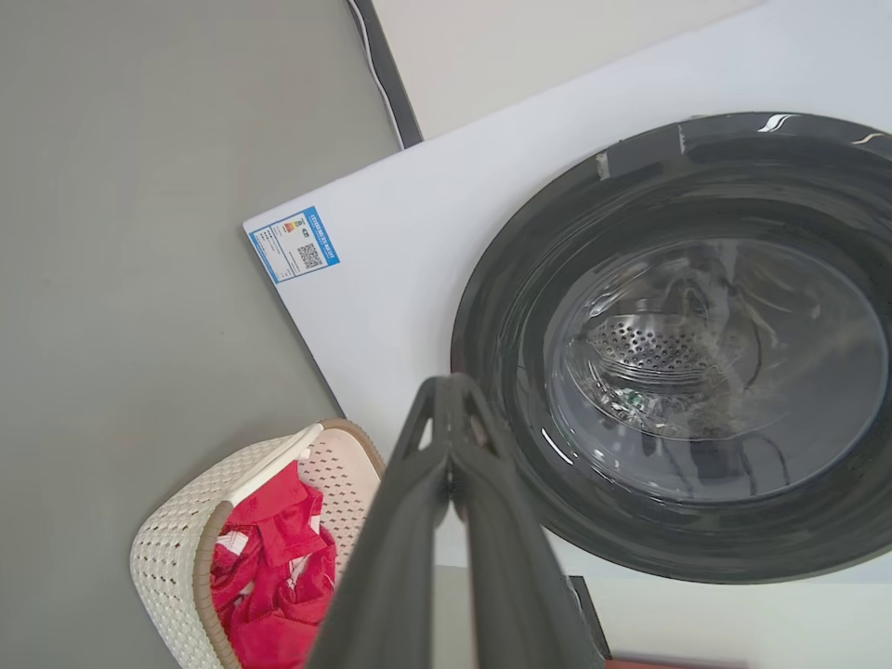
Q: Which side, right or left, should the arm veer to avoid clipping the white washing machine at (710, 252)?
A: left
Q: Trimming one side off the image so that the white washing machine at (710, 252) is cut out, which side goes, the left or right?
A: right
